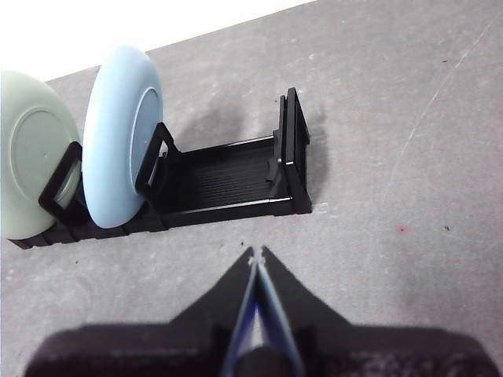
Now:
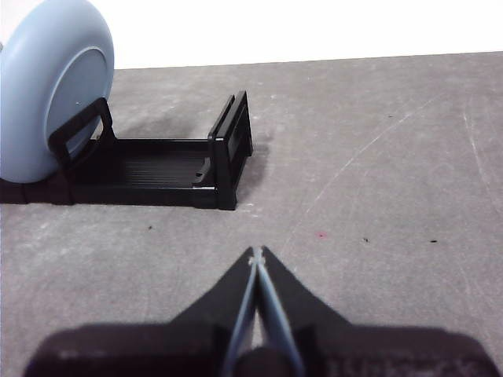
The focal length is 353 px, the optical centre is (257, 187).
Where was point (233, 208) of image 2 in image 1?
[310, 210]
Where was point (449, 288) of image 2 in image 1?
out of view
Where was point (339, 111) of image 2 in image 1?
[388, 64]
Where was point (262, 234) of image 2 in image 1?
[345, 236]
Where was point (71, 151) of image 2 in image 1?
[151, 183]
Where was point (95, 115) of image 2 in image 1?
[160, 143]
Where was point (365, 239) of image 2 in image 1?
[446, 228]
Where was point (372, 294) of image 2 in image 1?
[463, 288]
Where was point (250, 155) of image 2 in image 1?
[308, 143]
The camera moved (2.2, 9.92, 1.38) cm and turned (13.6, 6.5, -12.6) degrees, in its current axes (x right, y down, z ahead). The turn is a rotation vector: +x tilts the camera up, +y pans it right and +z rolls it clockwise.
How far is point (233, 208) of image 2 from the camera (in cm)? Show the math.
Match in image 1: (310, 210)
Lens distortion: small
With the camera's turn undone = (310, 210) rotated by (-13.6, -6.5, 12.6) degrees = (255, 303)
Disparity in y = 303 − 208 = 95 px
Pixels from centre = 303 − 187 = 116 px
Depth = (focal length × move down − pixels from centre × move ahead) / disparity = (353 × 9.92 − 116 × 1.38) / 95 = (3501.76 − 160.08) / 95 = 3341.68 / 95 = 35.2 cm
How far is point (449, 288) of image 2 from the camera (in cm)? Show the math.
Match in image 1: out of view, so can't triangulate
Depth ≈ 25.3 cm
